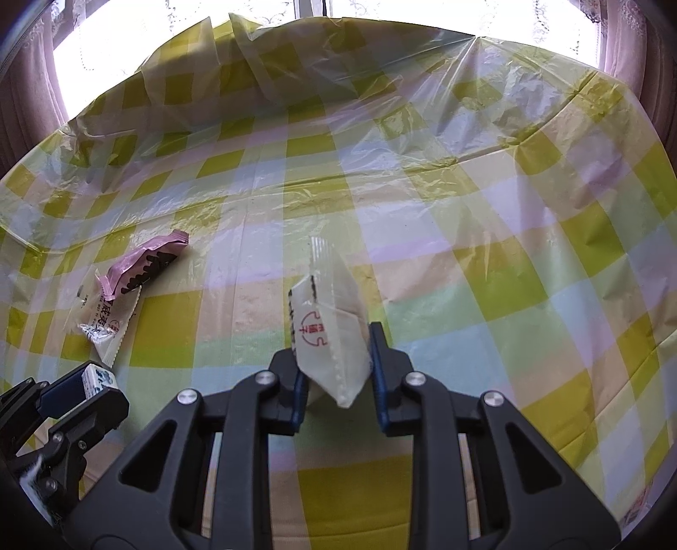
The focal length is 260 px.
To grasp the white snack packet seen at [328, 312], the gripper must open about 3 cm.
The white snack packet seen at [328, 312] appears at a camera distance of 9 cm.
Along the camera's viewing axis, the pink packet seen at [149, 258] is 15 cm out.
